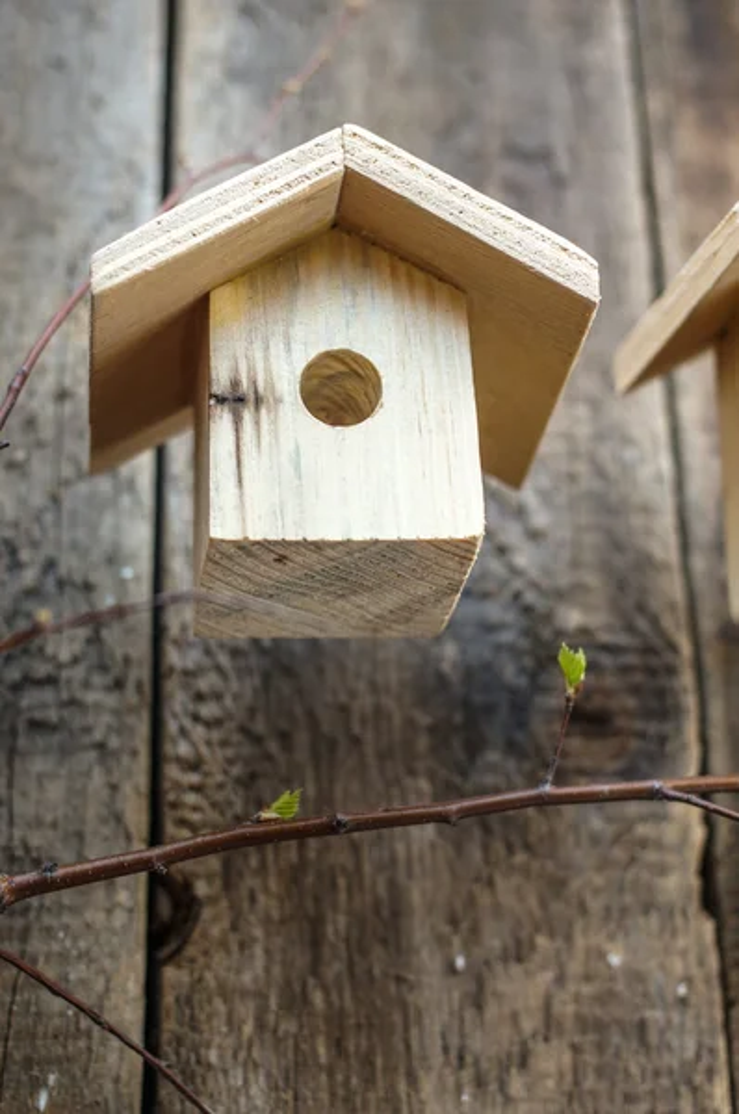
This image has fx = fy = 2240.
How far from the camera would you say the birdhouse at [337, 377] is?
Options: 0.418 m | 0.191 m | 0.917 m
0.418 m
From this photo, how wide is the birdhouse at [337, 377]?
Options: 0.367 m | 0.182 m | 0.090 m
0.090 m
